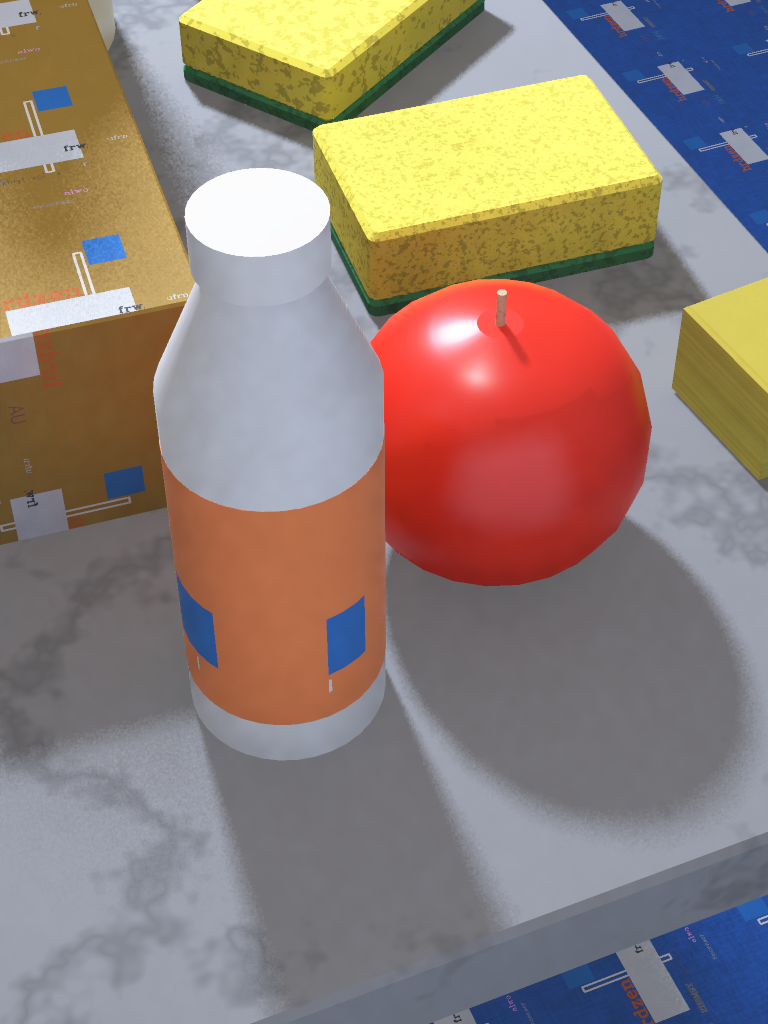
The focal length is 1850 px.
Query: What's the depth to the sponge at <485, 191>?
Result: about 588 mm
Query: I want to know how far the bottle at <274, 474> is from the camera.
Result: about 401 mm
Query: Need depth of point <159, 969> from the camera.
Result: about 434 mm
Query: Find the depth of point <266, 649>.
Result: about 443 mm
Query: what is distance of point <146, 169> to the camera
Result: about 527 mm
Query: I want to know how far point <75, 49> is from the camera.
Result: about 570 mm
